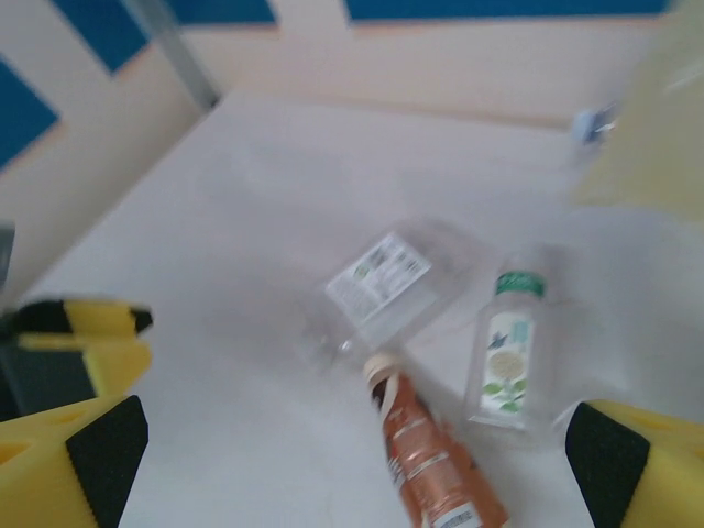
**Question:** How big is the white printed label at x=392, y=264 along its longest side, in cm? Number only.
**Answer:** 8.7

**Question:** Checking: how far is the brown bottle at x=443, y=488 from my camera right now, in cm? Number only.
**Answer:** 27.4

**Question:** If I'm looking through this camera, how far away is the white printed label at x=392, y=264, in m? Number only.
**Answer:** 0.403

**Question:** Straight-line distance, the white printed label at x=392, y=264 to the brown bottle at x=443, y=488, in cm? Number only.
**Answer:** 19.4

